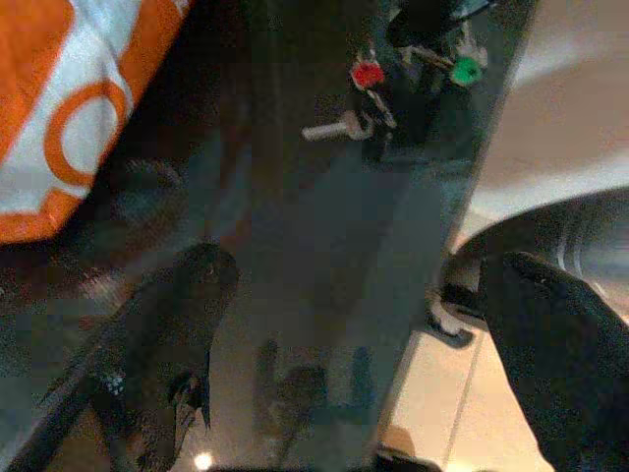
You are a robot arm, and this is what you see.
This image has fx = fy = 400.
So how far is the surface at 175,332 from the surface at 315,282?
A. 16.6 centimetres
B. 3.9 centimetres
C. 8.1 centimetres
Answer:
A. 16.6 centimetres
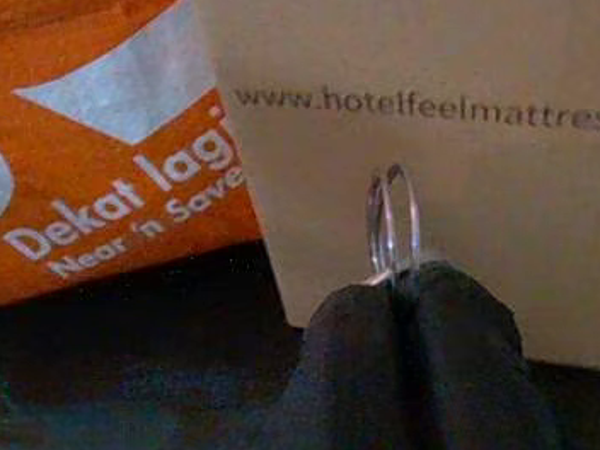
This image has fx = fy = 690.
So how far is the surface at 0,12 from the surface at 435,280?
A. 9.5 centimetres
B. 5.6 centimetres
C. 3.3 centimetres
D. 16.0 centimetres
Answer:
D. 16.0 centimetres
